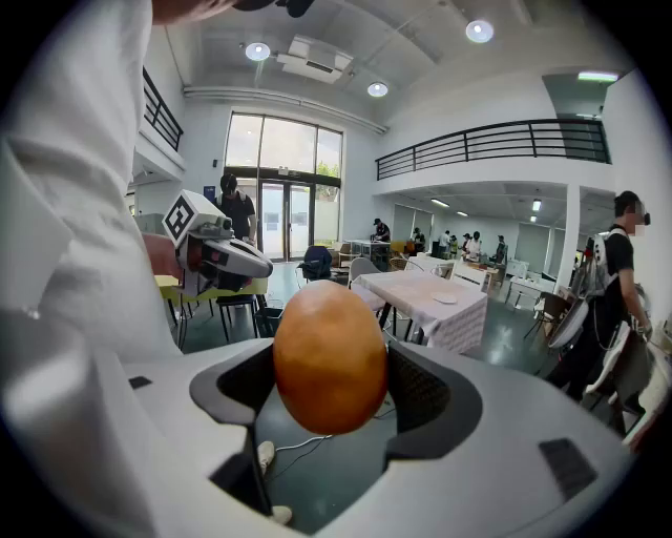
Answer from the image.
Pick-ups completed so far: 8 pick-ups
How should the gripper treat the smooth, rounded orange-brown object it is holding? Hold it gently, without squeezing hard
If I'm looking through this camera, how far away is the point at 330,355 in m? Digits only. 0.08
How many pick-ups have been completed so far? 8 pick-ups
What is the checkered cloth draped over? A table
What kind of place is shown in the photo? It is a large, high-ceilinged indoor hall with tables, chairs and a railed balcony.
